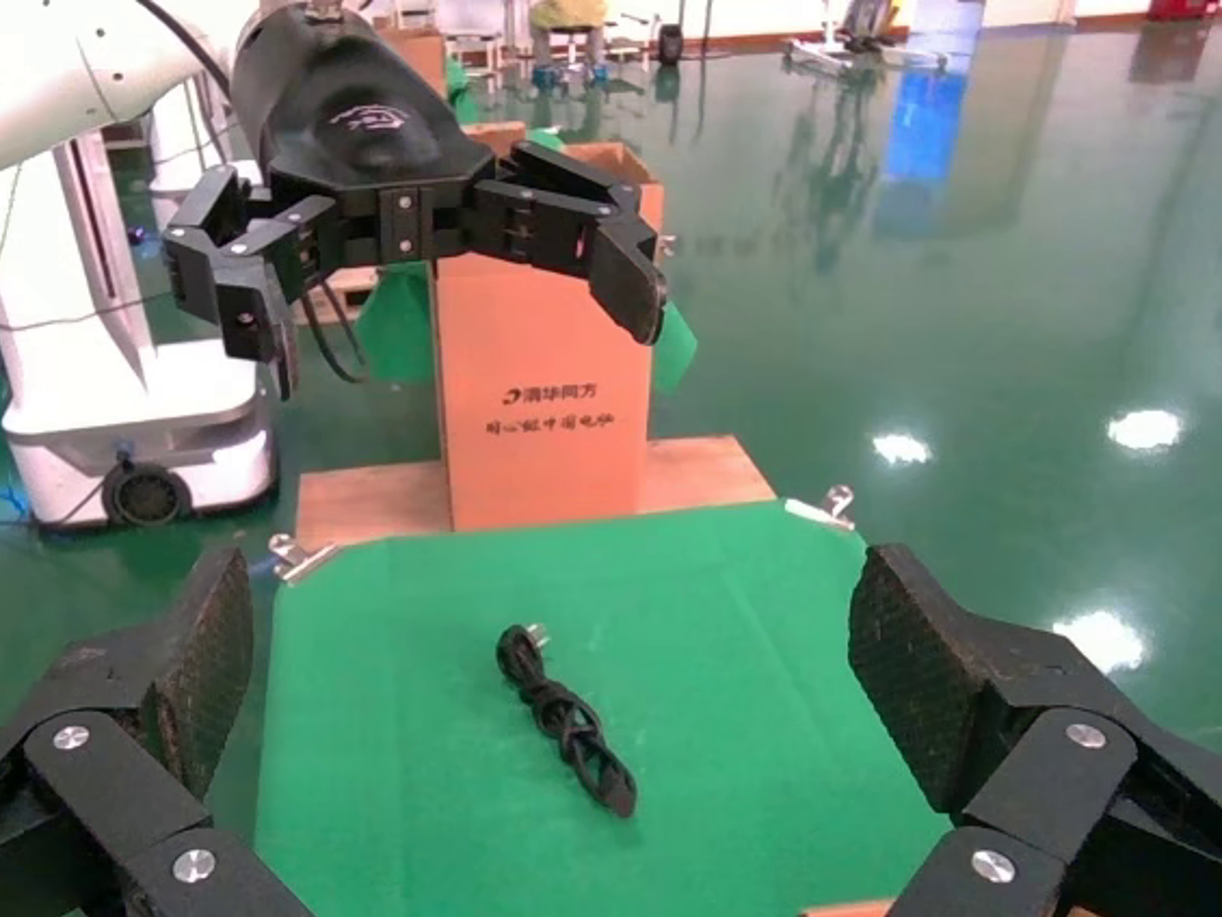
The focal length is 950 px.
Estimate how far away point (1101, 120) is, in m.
4.441
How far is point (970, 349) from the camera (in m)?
2.559
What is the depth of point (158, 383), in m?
2.199
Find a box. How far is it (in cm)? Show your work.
Position in the image: (546, 368)
Endpoints: (442, 394), (650, 383)
Span in the image = sqrt((650 - 442)^2 + (394 - 383)^2) = 208 px
Actual span ≈ 39.1 cm
Depth = focal length * actual span / span in the image = 950 * 39.1 / 208 = 178.6 cm
